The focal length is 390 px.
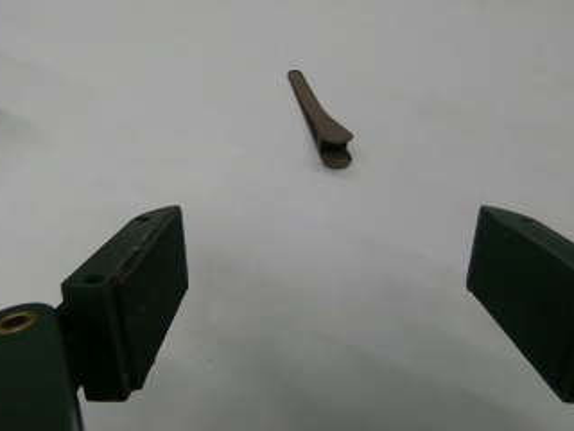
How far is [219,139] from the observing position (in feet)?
0.606

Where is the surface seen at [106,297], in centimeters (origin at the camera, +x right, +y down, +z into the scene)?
(-3.0, 1.4, 6.5)

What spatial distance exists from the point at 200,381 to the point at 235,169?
0.293ft

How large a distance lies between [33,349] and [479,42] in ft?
0.944

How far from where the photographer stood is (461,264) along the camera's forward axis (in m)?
0.146

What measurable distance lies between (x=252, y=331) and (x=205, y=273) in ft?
0.091

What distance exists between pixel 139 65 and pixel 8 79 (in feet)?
0.218

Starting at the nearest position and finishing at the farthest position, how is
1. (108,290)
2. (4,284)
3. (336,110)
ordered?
1. (108,290)
2. (4,284)
3. (336,110)

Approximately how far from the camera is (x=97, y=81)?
210mm

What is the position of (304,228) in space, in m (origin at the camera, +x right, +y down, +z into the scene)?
(0.007, 0.005, 0.154)

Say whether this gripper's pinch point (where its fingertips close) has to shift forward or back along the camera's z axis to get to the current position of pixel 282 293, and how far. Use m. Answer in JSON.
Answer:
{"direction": "forward", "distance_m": 0.025}

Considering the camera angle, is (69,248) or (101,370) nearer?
(101,370)

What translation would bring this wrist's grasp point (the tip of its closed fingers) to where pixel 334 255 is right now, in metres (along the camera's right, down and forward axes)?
(0.007, 0.009, 0.035)

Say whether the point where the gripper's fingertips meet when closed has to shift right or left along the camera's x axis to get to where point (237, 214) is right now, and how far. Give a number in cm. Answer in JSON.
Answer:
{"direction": "left", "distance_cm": 3.1}

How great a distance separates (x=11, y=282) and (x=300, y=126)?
0.441 feet

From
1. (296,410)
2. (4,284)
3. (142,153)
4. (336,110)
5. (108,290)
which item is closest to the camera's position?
(108,290)

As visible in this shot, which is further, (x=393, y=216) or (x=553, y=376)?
(x=393, y=216)

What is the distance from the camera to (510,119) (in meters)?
0.203

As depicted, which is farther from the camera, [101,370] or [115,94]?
[115,94]

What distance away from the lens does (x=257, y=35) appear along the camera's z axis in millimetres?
246

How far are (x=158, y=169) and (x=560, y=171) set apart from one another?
0.185 metres

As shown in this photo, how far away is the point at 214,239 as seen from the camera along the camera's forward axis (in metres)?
0.150

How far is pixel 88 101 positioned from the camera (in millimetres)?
198

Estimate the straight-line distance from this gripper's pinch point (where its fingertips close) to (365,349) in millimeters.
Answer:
42

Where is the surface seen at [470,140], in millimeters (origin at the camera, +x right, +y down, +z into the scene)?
(91, -37, 191)

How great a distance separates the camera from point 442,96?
213mm

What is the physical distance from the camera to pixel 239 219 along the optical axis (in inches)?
6.14
